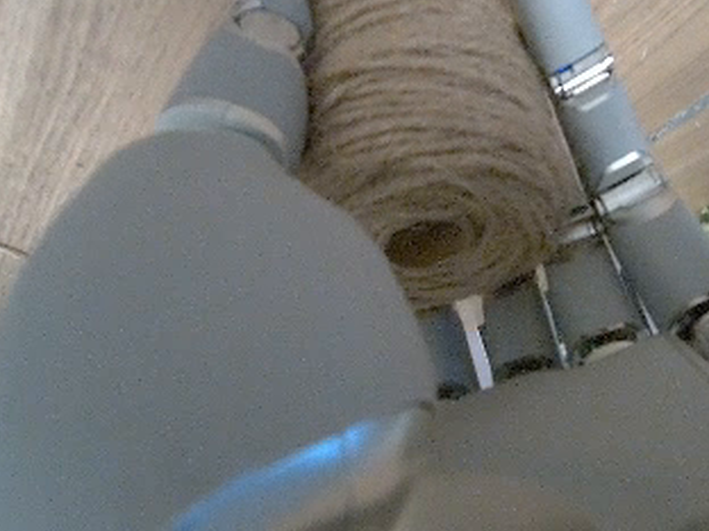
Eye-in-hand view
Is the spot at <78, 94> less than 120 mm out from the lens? No
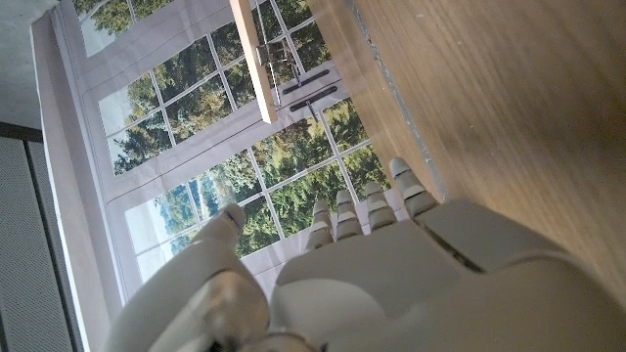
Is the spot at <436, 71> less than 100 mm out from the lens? No
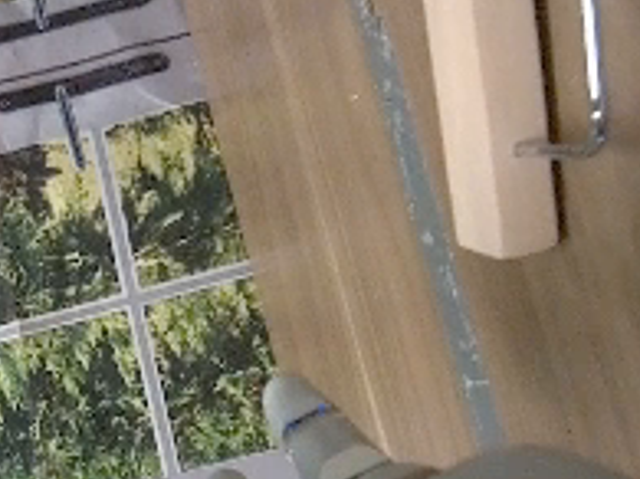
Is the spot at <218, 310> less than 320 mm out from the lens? No
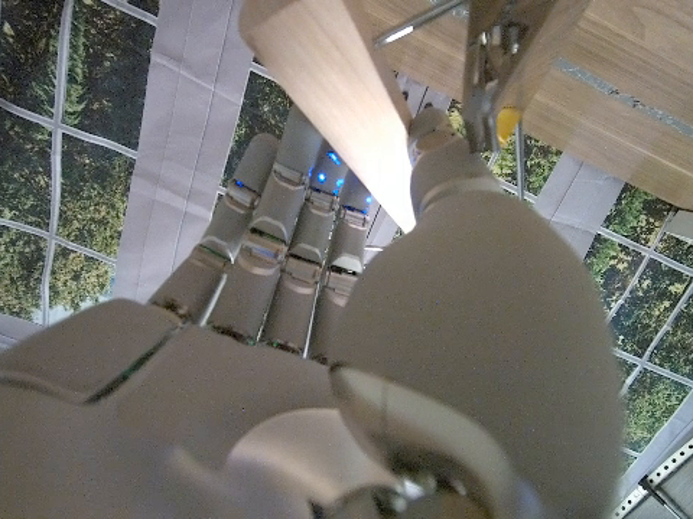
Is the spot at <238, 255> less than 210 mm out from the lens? Yes
